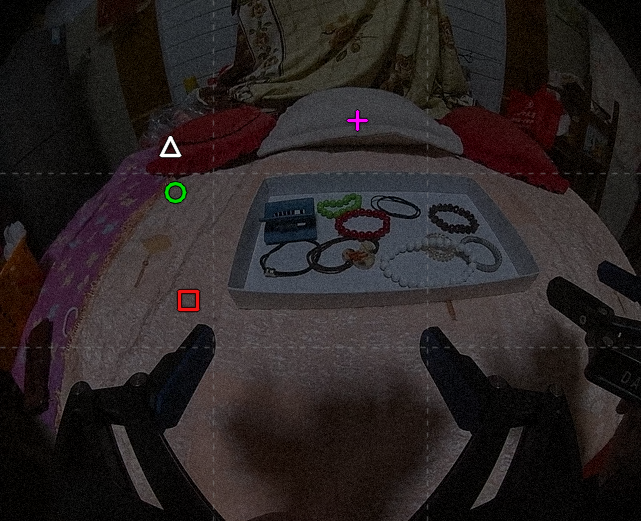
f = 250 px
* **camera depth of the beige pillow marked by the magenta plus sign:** 430 millimeters
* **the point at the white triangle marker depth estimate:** 473 millimeters
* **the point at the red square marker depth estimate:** 236 millimeters
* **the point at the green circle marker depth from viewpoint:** 426 millimeters
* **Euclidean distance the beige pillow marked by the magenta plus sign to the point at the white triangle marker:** 439 millimeters
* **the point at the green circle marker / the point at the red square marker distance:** 302 millimeters
